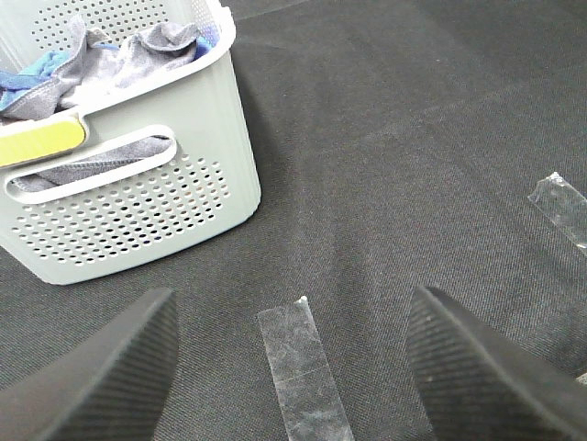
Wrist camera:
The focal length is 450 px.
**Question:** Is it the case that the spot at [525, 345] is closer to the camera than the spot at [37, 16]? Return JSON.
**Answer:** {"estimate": true}

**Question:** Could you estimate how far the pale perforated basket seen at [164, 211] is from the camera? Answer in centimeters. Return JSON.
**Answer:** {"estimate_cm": 39.3}

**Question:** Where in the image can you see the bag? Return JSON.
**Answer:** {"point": null}

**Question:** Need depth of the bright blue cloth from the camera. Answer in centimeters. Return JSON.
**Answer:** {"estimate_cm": 51.5}

